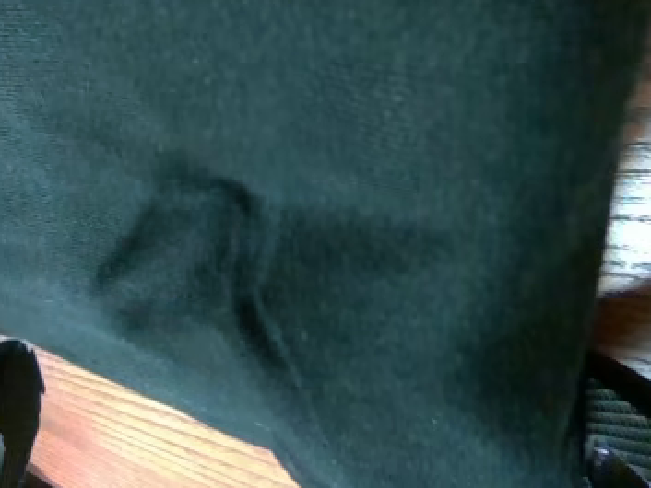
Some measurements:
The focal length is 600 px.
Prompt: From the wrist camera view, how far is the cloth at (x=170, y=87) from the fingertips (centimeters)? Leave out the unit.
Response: 5.0

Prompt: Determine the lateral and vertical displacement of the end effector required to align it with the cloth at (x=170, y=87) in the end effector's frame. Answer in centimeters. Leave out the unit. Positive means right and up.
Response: -1.9, 4.2

